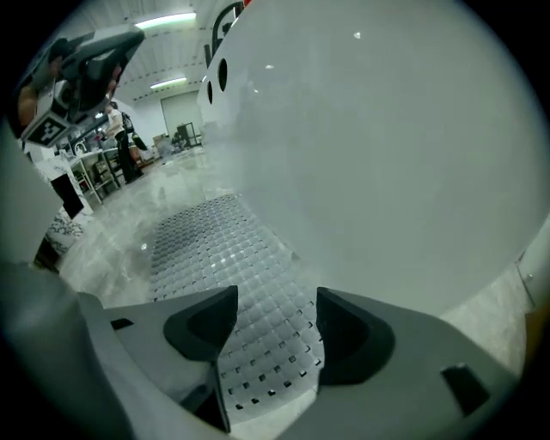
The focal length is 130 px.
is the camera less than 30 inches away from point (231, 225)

yes

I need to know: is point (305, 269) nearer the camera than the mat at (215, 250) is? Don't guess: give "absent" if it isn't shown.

yes

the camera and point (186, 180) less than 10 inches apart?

no

